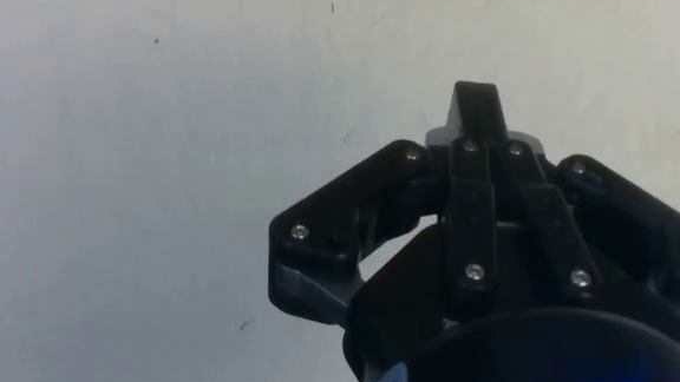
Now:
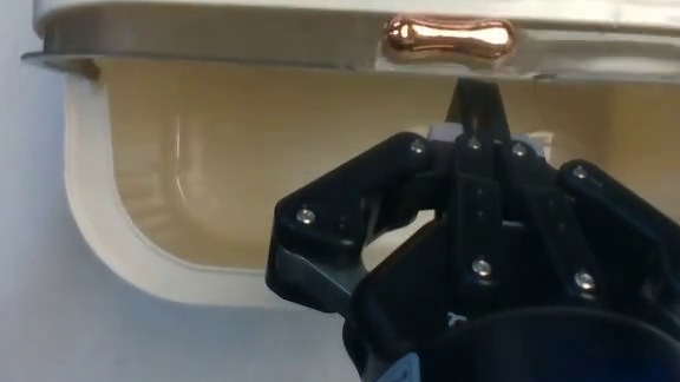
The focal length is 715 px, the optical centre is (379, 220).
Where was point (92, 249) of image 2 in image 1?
out of view
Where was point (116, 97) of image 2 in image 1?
out of view
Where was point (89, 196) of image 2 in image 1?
out of view
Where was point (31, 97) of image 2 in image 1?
out of view
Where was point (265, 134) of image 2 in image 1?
out of view
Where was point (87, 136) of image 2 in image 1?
out of view
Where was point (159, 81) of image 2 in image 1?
out of view
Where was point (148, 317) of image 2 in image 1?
out of view
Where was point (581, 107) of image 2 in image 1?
out of view
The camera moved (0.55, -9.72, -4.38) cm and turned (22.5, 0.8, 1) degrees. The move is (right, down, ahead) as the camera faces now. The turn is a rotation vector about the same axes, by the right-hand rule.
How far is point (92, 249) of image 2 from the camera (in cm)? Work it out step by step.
In image 1: out of view, so can't triangulate
Depth by eye ≈ 38.7 cm
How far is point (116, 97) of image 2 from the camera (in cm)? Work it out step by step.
In image 1: out of view, so can't triangulate
Depth by eye ≈ 40.0 cm
